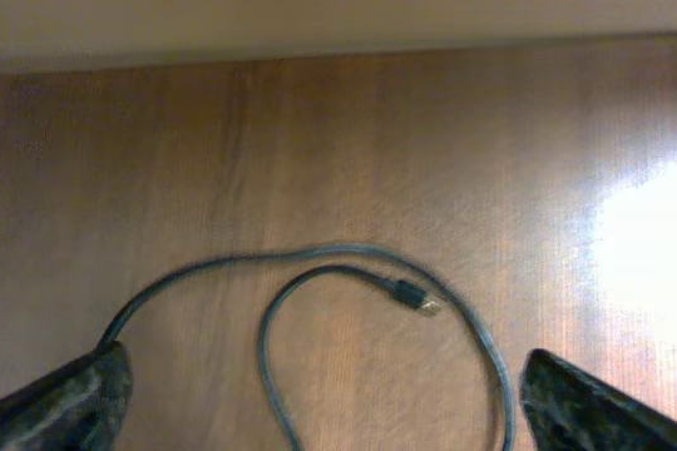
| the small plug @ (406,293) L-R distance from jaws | Right by 5.0 cm |
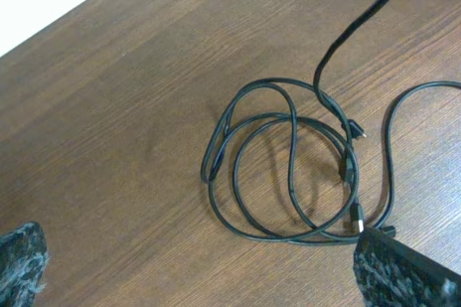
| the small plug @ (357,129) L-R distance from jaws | Right by 19.3 cm |
